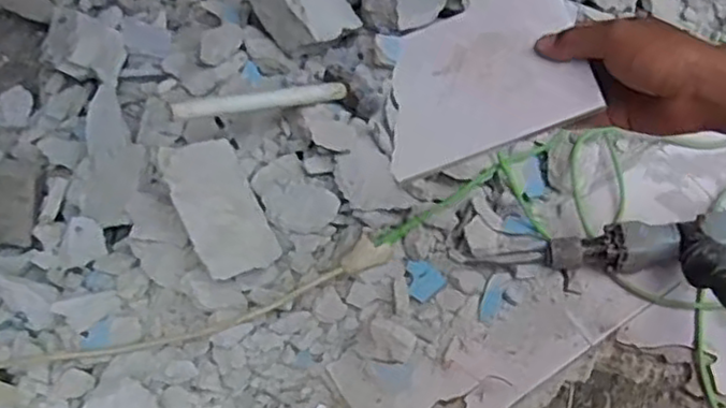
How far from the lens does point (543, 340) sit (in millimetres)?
956

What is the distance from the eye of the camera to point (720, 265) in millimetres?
850

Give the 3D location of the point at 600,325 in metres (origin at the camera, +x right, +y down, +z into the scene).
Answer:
(0.329, 0.169, 0.957)

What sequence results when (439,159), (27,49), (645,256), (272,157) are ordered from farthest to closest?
1. (27,49)
2. (272,157)
3. (645,256)
4. (439,159)

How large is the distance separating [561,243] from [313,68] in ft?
1.782

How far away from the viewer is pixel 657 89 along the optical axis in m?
0.483

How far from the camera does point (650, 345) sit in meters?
0.932

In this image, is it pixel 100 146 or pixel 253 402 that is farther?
pixel 100 146

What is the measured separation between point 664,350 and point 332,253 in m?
0.486

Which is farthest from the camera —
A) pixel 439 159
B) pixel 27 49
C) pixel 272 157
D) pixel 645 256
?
pixel 27 49

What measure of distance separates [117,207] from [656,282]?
2.634ft

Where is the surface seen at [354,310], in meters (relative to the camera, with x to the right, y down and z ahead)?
(-0.007, 0.148, 1.010)

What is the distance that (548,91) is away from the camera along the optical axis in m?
0.536

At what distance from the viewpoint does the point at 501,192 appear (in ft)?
3.477

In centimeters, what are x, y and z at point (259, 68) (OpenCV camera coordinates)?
(-16.2, -22.2, 126.6)

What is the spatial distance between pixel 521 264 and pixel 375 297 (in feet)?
0.684

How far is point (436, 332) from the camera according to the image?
38.28 inches

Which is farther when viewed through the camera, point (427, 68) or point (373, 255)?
point (373, 255)

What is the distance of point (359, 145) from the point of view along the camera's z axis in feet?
3.602

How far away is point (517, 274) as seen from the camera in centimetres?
100.1

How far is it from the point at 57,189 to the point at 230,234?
0.419 metres

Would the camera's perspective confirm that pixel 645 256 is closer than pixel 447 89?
No

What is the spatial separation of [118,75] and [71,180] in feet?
0.648
